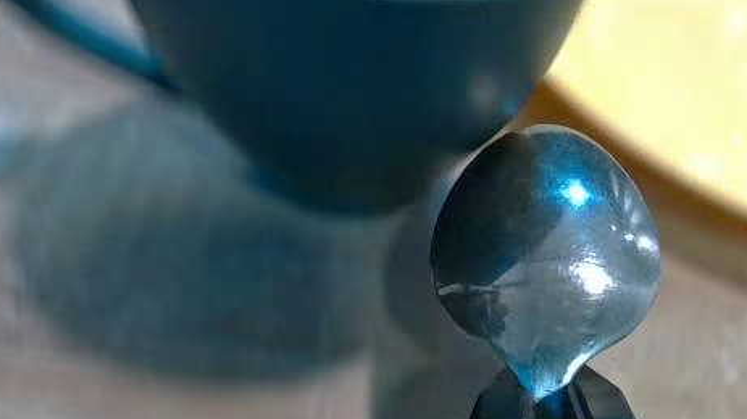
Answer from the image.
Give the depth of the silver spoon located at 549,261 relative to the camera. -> 104 millimeters
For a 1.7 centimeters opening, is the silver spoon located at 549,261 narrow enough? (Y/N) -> N
